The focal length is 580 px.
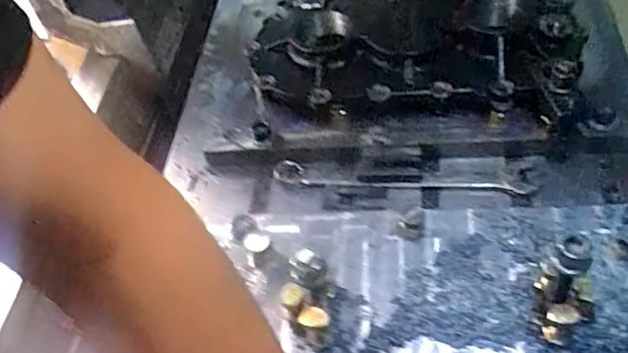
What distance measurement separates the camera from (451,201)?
651mm

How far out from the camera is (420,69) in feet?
2.343

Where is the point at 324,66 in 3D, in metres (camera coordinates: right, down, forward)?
(0.015, -0.136, 0.752)

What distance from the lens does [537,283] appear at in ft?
1.714

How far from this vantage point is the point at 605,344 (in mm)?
475

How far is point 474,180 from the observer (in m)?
0.662

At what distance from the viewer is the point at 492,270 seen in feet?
1.804

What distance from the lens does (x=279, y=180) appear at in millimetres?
707

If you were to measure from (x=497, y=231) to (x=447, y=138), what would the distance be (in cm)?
15.6

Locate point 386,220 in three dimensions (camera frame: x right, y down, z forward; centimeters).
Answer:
(7.8, 4.7, 61.6)

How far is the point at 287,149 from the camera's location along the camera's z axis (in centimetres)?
72.0

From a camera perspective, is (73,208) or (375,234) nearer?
(73,208)

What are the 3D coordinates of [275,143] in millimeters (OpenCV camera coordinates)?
(-45, -38, 722)

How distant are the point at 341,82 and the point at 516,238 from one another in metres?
0.296

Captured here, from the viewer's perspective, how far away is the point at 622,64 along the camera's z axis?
67.0 cm

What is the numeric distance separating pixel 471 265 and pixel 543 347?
10.6cm

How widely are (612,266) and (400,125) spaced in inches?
11.48

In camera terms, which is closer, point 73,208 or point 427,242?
point 73,208

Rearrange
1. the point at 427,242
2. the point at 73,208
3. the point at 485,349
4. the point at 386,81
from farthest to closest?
the point at 386,81
the point at 427,242
the point at 485,349
the point at 73,208

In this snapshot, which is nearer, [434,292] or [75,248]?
[75,248]

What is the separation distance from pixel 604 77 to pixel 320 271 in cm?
41.8

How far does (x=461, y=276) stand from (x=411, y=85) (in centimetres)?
25.4

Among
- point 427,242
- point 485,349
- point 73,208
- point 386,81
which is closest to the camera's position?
point 73,208
